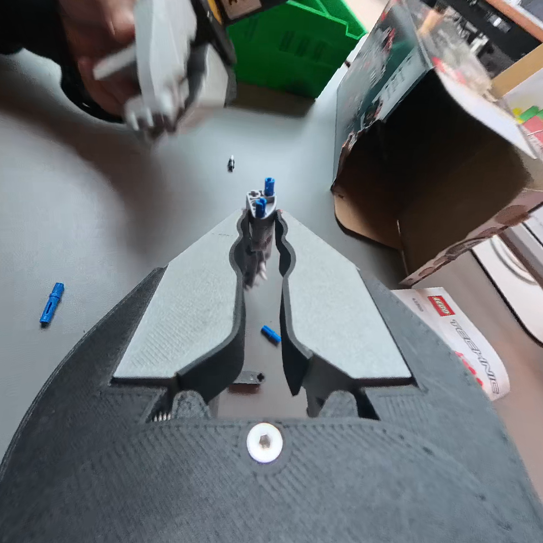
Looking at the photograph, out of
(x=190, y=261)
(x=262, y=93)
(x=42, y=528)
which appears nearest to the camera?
(x=42, y=528)

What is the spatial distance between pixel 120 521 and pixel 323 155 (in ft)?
1.219

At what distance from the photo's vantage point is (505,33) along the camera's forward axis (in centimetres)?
133.6

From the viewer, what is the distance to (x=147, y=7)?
0.123 m

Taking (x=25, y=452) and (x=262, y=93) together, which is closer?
(x=25, y=452)

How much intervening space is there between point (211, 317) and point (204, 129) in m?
0.275

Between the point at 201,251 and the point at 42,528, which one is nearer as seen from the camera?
the point at 42,528

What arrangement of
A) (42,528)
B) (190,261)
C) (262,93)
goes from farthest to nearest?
1. (262,93)
2. (190,261)
3. (42,528)

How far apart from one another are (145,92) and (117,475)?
132 mm

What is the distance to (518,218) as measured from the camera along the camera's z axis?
0.684 feet

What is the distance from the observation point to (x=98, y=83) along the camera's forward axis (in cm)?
18.7

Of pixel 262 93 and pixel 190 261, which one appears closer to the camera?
pixel 190 261

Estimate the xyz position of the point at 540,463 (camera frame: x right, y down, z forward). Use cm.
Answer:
(21.6, 15.1, 26.5)

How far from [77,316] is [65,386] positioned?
0.437 feet

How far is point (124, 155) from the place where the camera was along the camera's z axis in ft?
0.783

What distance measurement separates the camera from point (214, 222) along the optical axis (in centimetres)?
24.5

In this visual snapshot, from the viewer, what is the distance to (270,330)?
8.49 inches

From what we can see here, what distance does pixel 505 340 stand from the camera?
12.67 inches

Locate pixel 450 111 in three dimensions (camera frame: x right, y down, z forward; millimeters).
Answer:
(193, -178, 308)

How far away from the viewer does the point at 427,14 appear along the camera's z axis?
0.327 m

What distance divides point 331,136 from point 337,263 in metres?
0.342

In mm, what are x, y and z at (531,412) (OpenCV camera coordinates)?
(232, 122, 288)

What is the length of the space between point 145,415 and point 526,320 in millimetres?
422
